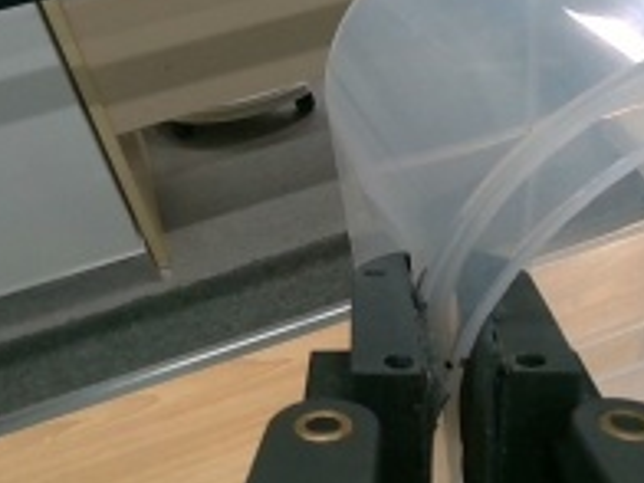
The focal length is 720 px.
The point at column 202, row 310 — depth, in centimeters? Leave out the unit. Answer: 141.5
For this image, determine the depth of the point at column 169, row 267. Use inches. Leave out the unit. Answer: 60.1
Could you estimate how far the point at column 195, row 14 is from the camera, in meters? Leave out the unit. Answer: 1.281
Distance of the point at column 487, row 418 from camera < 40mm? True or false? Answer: False
